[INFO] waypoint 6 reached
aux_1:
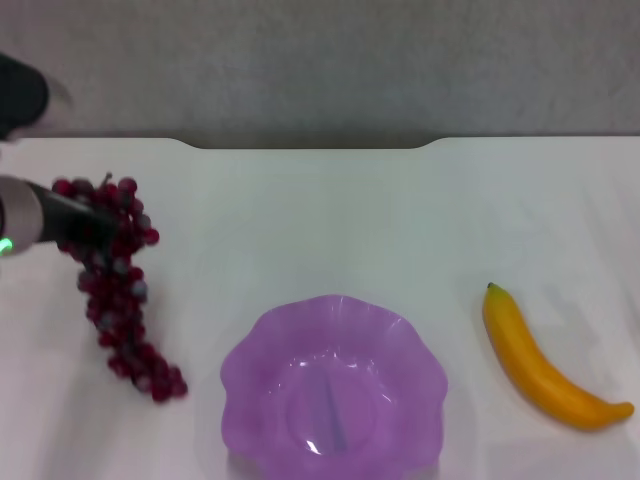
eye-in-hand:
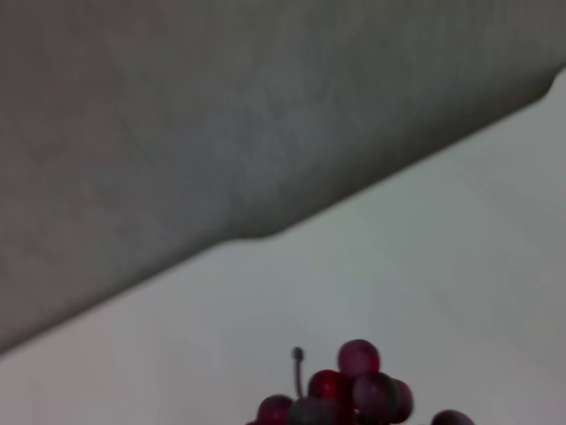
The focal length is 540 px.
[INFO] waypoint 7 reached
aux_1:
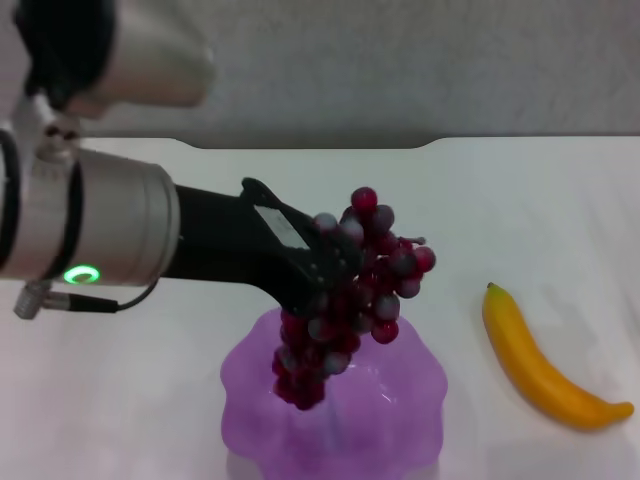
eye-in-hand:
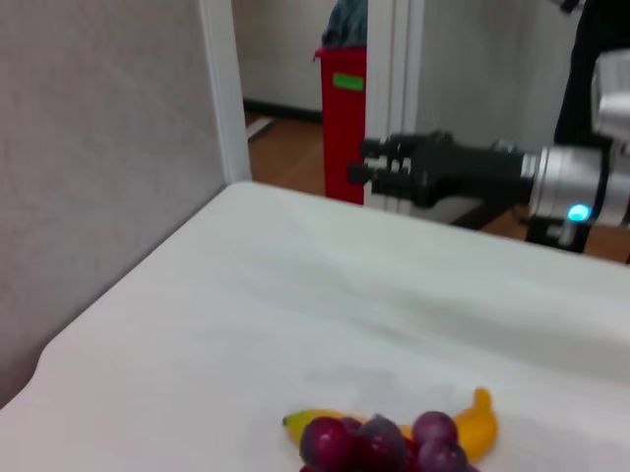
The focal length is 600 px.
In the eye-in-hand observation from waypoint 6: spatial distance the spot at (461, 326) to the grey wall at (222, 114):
239 mm
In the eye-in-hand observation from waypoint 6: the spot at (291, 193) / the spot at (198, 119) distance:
135 mm
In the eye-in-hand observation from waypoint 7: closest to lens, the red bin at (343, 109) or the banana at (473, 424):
the banana
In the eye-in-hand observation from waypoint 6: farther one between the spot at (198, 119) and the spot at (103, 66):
the spot at (198, 119)
